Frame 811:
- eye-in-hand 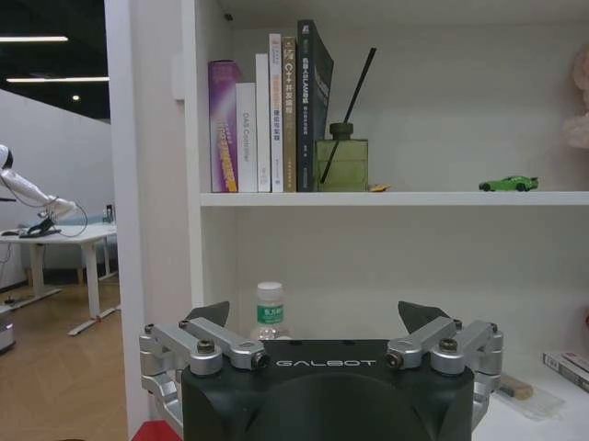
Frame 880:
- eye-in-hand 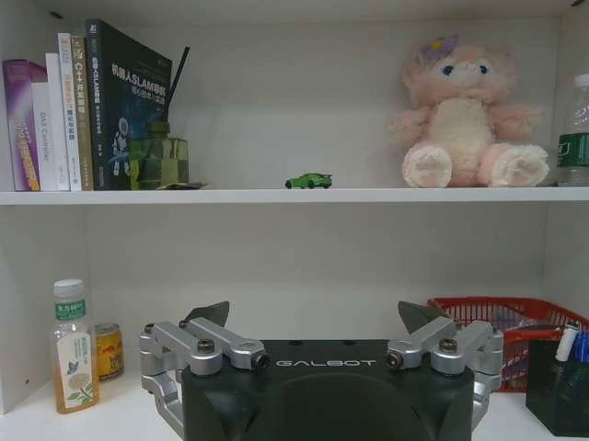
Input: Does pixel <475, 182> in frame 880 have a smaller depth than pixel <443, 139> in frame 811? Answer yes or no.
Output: yes
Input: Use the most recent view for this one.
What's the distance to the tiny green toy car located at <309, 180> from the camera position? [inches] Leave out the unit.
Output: 21.9
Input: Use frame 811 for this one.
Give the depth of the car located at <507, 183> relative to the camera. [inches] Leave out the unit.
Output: 22.0
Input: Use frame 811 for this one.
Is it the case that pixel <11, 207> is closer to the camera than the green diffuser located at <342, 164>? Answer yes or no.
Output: no
